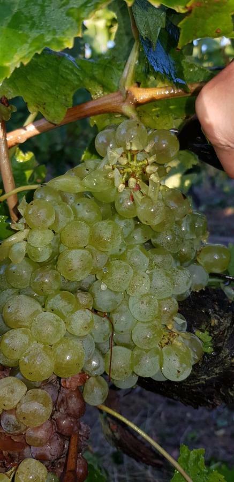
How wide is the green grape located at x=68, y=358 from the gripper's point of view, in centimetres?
My estimate is 1.4 cm.
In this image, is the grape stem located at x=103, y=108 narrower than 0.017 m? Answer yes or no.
yes
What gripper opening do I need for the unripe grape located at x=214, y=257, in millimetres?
Something like 12 mm.
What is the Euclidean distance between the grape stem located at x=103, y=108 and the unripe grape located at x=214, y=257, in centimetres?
roughly 7.7 cm
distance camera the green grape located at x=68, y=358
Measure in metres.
About 0.250 m.
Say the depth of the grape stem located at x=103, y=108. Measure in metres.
That's 0.295 m.
